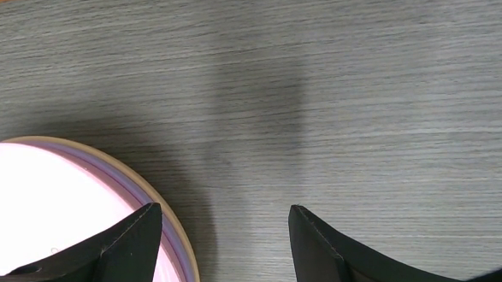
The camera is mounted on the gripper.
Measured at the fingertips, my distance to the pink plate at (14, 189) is 16.3 cm.
